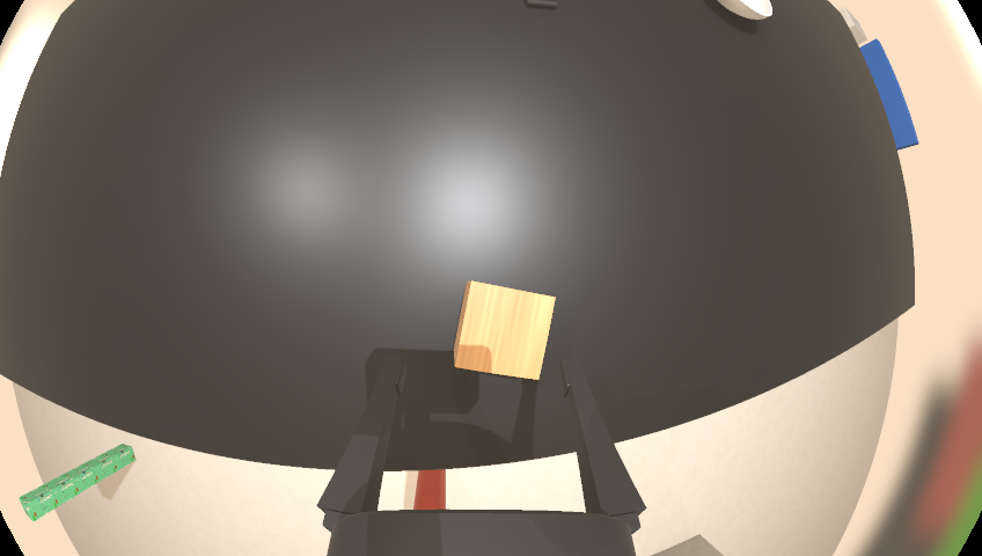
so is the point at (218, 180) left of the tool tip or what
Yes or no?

yes

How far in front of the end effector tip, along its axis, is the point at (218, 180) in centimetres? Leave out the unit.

8.1

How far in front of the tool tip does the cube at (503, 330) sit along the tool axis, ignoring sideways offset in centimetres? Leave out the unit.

1.7

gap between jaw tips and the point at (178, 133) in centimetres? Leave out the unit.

27.4

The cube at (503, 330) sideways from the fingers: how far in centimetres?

right: 0.9

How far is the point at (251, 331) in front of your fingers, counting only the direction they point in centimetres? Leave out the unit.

3.1

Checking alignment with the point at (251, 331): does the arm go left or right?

left

